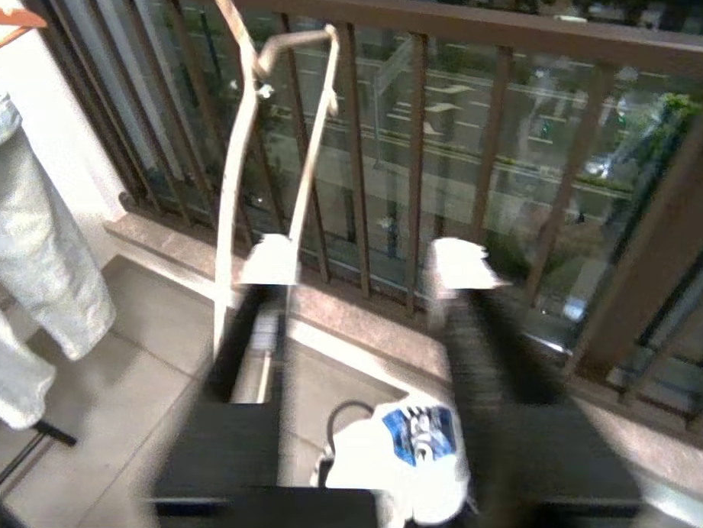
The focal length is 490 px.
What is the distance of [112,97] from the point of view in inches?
51.74

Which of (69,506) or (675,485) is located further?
(69,506)

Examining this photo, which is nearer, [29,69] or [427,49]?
[427,49]

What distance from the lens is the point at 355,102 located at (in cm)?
87.2

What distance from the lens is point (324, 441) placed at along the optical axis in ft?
4.719

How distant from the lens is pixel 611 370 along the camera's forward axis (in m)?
1.092

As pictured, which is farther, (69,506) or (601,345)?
(69,506)

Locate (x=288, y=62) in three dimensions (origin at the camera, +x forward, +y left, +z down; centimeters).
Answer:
(86.3, 11.1, -35.2)

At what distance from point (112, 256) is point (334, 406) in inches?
38.82

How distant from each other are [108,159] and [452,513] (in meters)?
1.426

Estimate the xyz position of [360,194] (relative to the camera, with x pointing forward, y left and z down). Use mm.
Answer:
(1048, -17, -146)

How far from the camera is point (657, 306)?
89.9 cm

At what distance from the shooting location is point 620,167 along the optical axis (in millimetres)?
741

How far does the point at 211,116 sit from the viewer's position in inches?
43.36

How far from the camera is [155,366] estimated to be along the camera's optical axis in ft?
5.394

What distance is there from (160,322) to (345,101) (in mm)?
1208

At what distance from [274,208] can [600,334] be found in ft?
2.570

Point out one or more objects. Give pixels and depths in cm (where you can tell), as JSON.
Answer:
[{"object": "white wire hanger", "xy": [237, 168]}, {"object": "T-shirt", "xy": [401, 458], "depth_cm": 97.3}]
